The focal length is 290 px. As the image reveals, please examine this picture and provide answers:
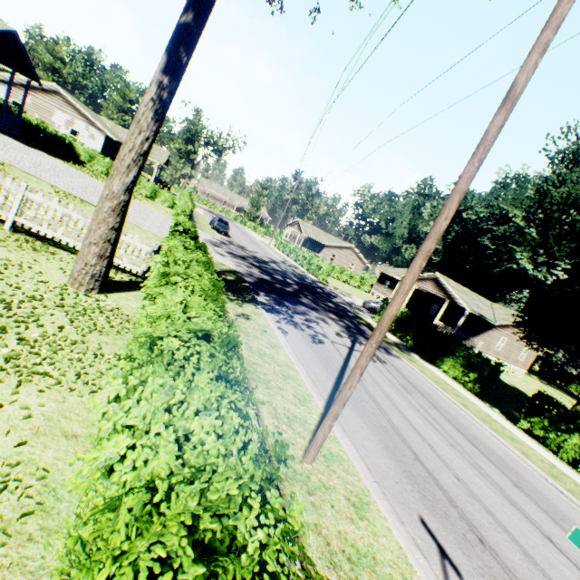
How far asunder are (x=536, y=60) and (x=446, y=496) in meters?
8.14

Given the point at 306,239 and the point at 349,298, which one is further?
the point at 306,239

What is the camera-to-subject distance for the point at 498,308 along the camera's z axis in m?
34.5

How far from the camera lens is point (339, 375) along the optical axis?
10.1m

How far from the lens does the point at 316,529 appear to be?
13.6 ft

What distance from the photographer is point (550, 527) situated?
7.17m

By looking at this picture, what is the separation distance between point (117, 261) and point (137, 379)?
830 centimetres

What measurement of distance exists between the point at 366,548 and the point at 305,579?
10.8ft

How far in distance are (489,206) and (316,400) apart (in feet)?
39.5

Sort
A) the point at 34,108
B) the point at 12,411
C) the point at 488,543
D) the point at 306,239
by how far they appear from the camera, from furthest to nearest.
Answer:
1. the point at 306,239
2. the point at 34,108
3. the point at 488,543
4. the point at 12,411

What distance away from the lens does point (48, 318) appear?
5.95 m

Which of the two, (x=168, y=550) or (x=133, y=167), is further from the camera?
(x=133, y=167)

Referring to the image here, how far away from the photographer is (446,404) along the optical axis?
12570 mm

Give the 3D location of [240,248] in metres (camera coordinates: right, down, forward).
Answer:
(-5.02, -4.19, 29.45)

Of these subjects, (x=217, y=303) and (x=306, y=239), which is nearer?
(x=217, y=303)

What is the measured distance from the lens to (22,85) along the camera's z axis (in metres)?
28.8

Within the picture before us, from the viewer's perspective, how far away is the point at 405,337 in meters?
21.3

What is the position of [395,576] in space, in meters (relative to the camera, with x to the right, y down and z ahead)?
(1.46, 3.98, 4.02)

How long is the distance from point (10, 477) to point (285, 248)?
45.3 meters

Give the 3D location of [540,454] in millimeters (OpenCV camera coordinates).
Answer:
(10112, 6638, 11703)

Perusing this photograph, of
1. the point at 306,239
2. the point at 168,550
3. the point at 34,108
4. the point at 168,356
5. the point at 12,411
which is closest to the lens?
the point at 168,550

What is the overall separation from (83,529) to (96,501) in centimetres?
50

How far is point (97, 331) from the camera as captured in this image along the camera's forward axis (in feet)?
20.7
